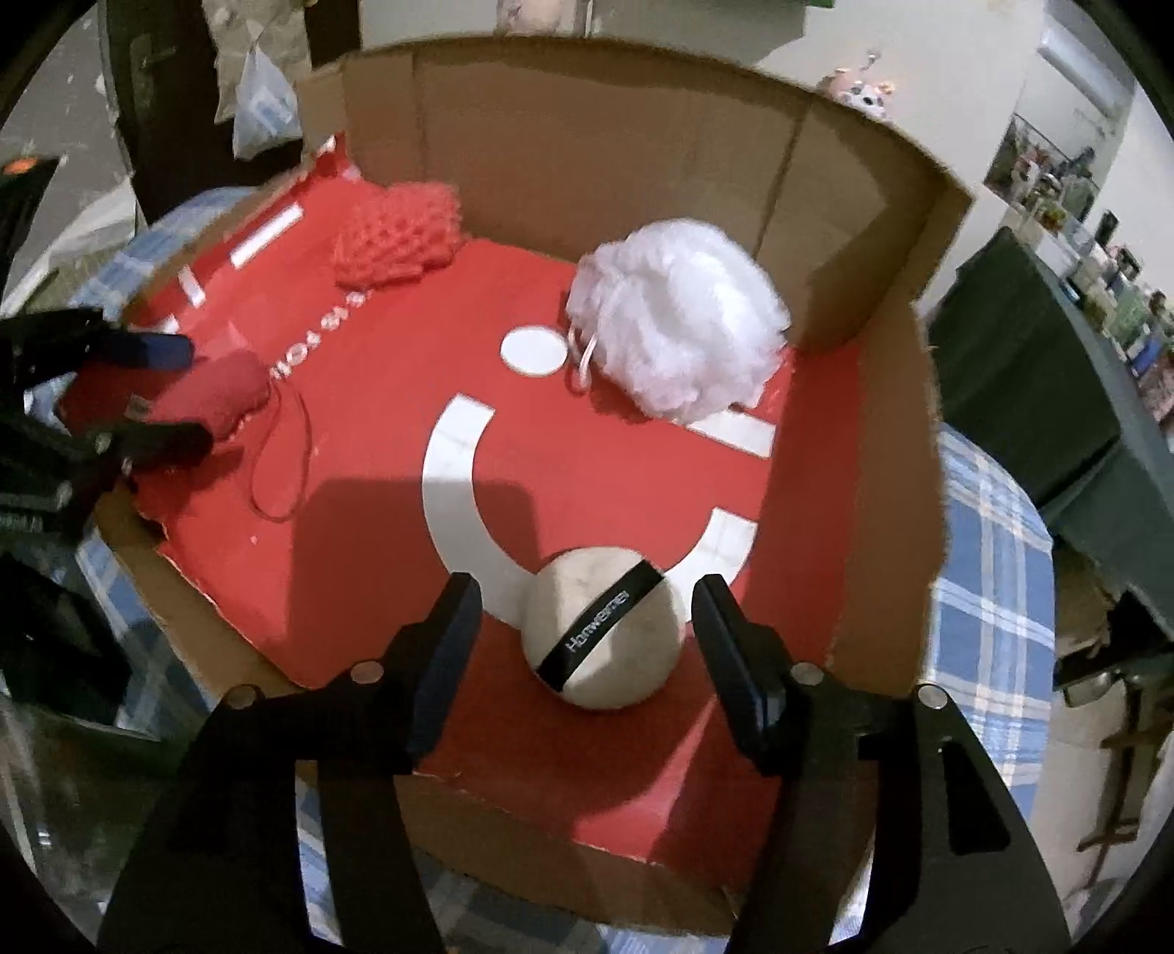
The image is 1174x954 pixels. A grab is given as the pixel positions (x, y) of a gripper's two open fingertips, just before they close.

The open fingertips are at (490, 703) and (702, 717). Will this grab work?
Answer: No

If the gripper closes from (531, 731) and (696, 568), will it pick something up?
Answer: Yes

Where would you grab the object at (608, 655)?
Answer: [[508, 565], [697, 685]]

